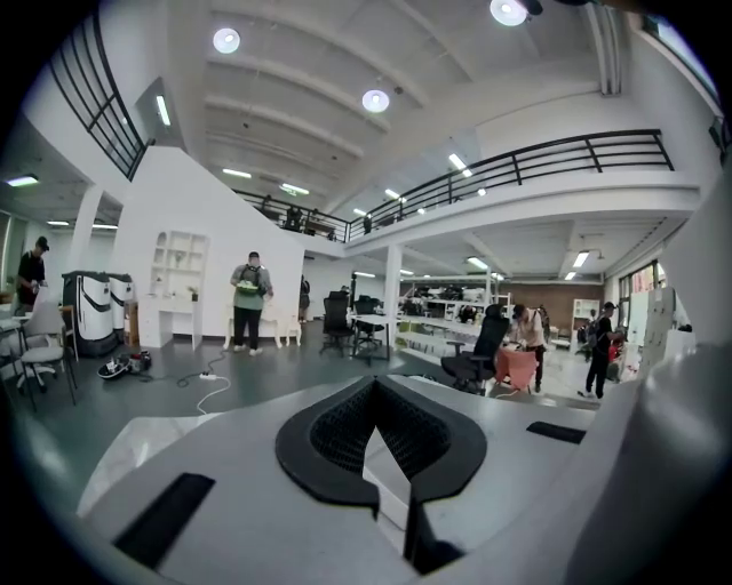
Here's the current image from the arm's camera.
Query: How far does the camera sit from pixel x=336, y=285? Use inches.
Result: 237.1 in.
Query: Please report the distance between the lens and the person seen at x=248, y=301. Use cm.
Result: 228.4 cm.
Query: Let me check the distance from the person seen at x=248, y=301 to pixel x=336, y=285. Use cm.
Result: 380.9 cm.
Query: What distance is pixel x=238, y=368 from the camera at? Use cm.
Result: 173.7 cm.
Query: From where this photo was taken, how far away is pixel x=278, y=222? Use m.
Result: 4.586 m.
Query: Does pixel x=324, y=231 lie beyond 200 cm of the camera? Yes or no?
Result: Yes.
